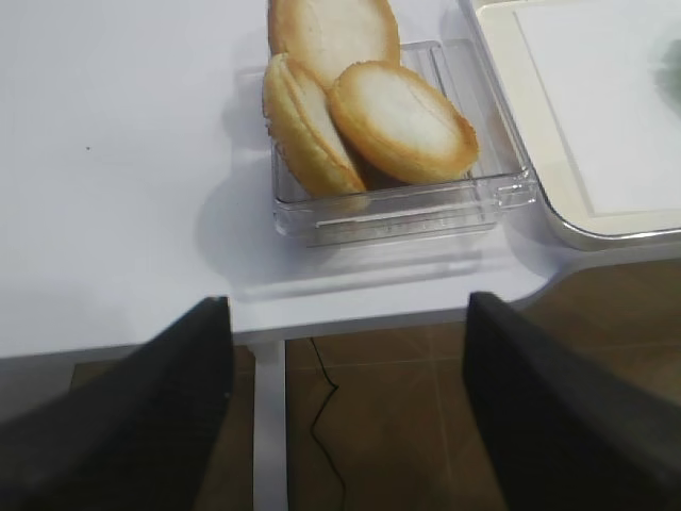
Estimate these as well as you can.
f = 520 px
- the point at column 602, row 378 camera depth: 0.08 metres.
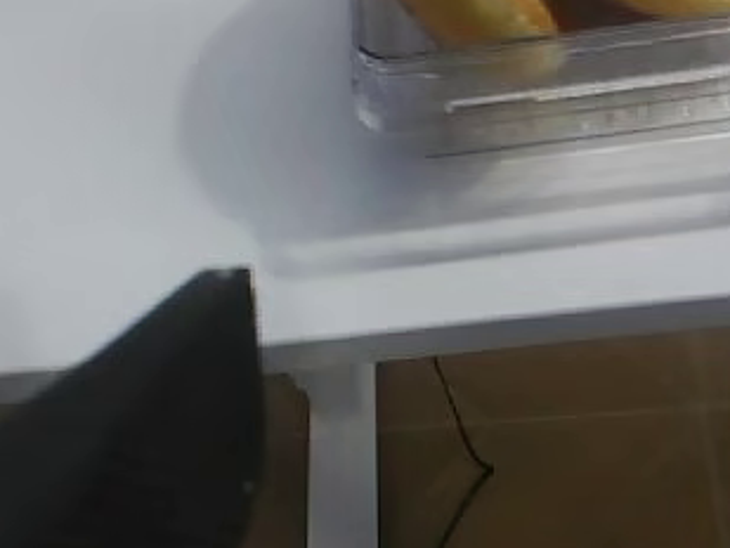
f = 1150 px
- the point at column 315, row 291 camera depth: 0.30 metres.
